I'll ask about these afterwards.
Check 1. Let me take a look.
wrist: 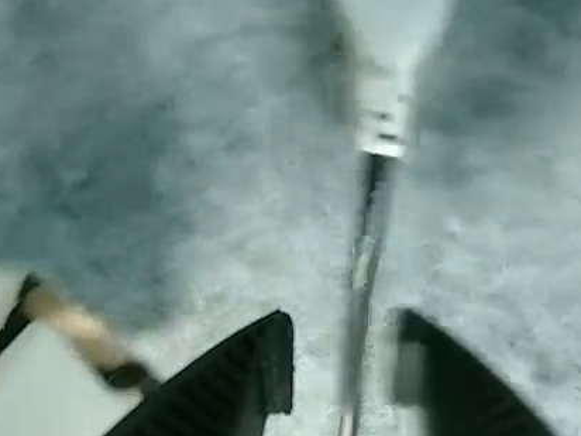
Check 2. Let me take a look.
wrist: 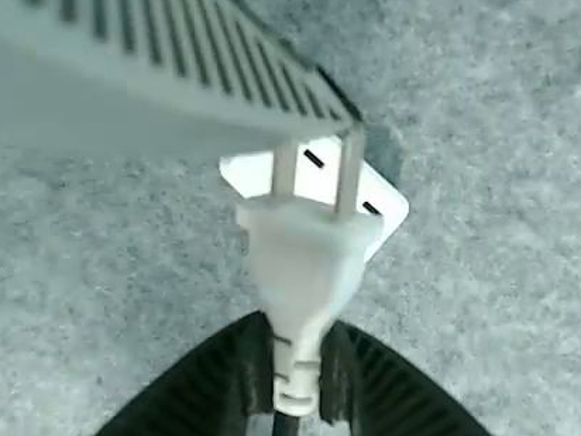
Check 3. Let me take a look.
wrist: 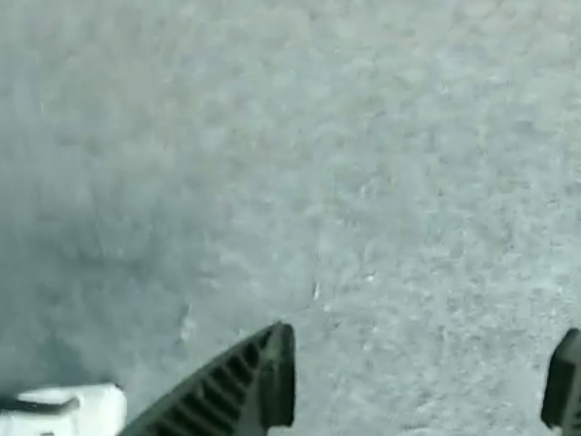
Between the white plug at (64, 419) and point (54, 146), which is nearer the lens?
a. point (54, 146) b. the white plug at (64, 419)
b
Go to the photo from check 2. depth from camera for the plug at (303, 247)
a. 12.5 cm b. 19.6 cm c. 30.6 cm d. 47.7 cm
a
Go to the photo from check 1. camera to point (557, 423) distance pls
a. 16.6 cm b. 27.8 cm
a
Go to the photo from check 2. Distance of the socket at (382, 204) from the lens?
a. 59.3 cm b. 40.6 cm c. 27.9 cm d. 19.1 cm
d
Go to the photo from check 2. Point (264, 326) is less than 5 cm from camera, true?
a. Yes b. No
b
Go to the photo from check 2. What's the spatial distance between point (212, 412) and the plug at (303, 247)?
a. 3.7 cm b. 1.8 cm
a
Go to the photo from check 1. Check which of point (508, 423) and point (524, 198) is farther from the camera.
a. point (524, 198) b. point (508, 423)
a
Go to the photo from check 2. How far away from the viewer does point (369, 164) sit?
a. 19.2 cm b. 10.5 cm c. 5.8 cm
a
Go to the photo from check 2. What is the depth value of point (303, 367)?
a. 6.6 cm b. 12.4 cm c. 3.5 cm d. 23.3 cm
b
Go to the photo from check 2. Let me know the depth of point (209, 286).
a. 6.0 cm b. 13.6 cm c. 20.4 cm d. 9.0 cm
c
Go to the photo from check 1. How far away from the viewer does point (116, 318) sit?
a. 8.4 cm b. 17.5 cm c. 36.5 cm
b
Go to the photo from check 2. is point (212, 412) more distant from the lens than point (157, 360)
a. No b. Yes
a
